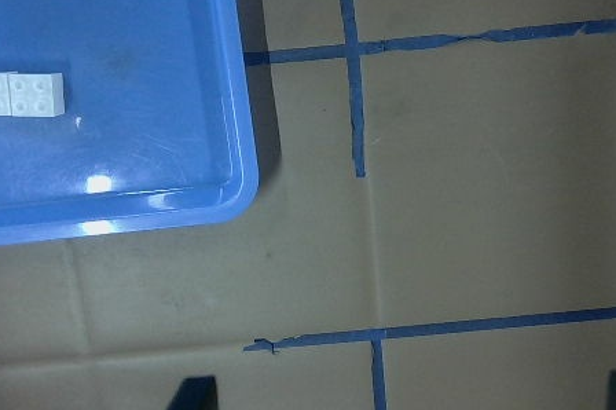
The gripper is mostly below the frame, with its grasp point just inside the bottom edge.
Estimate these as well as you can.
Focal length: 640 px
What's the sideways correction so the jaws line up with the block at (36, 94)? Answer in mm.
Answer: 258 millimeters left, more or less.
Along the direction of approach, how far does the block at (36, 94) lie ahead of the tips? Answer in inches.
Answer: About 12.9 inches, forward only.
